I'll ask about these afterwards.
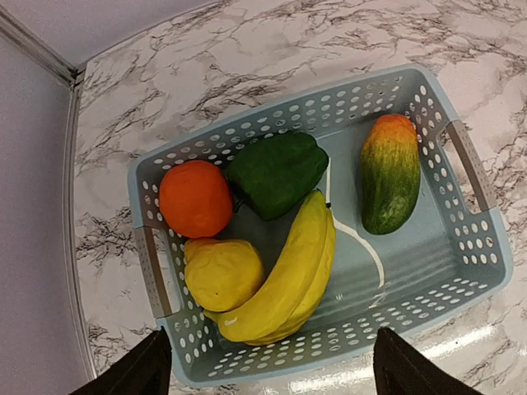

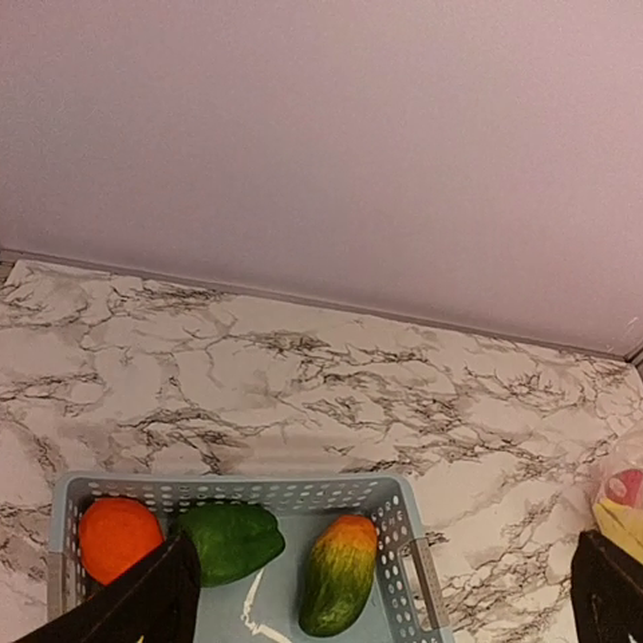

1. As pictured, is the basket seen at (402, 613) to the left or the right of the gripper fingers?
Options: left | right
right
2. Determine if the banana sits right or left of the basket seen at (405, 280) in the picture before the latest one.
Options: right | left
left
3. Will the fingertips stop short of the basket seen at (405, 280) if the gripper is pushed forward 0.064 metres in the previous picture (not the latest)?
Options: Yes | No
Yes
